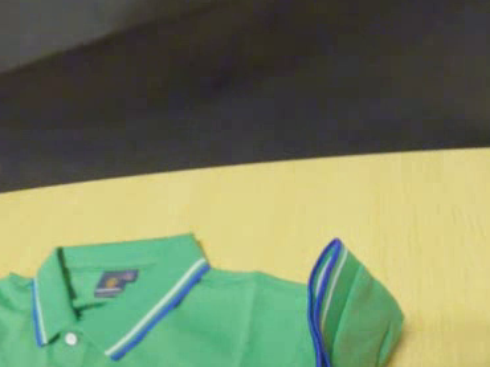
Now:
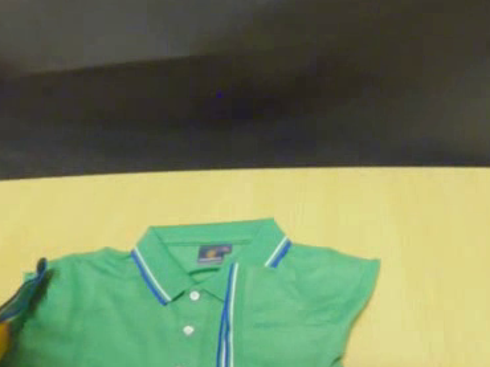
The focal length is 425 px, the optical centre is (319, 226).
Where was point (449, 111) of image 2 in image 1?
[457, 68]
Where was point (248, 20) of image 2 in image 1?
out of view
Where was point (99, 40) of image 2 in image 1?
[27, 35]
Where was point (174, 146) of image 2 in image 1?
[125, 148]
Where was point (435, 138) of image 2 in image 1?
[443, 109]
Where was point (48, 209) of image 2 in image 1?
out of view
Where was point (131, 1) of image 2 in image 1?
out of view
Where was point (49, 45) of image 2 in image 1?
out of view
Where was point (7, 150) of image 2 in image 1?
out of view
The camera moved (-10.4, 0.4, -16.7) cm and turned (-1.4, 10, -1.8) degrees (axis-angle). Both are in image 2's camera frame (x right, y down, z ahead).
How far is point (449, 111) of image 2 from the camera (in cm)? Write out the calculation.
Same point in image 1: (457, 68)
Lens distortion: too large to triangulate
Depth by eye: about 52.6 cm
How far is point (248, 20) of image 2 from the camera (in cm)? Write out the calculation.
Same point in image 1: out of view, so can't triangulate
Depth by eye: about 44.5 cm
